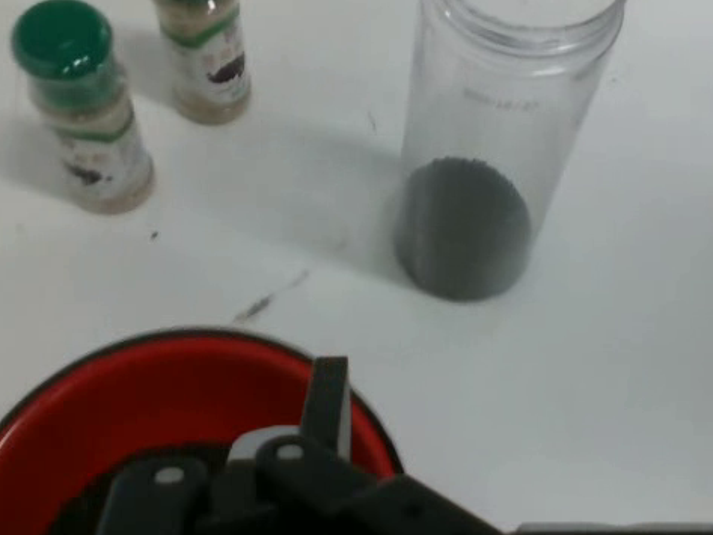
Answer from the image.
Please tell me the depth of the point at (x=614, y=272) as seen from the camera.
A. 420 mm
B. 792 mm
A.
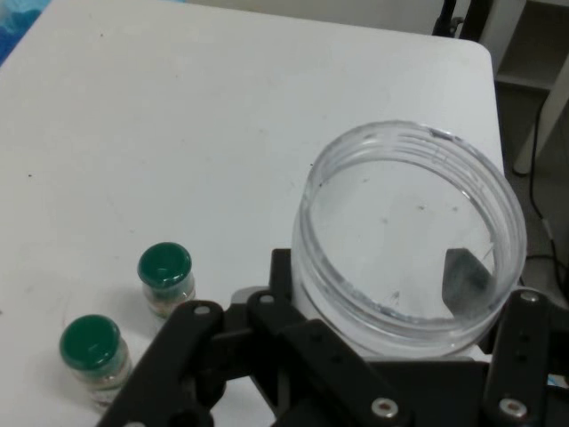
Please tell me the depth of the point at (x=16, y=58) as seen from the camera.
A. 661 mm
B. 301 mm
A.
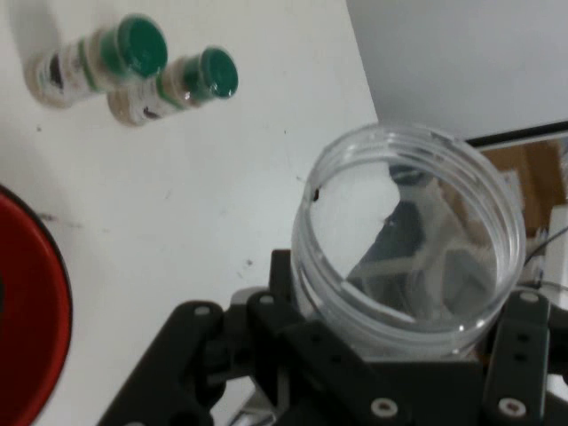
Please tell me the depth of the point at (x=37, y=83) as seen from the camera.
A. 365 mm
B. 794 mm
A.
